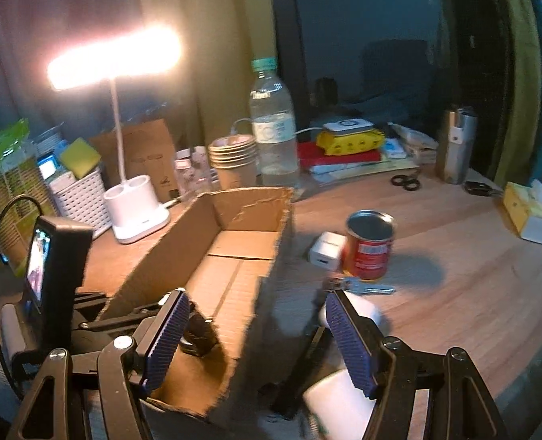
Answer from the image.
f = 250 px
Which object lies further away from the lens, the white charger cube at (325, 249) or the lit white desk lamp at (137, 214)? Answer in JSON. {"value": "lit white desk lamp"}
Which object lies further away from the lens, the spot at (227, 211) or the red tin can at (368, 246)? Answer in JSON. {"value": "spot at (227, 211)"}
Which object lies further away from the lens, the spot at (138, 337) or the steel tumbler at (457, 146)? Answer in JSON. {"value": "steel tumbler at (457, 146)"}
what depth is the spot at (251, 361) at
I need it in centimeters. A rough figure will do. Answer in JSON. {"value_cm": 18}
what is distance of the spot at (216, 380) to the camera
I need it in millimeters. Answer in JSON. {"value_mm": 177}
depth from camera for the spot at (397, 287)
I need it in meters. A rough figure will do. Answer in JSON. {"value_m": 0.24}
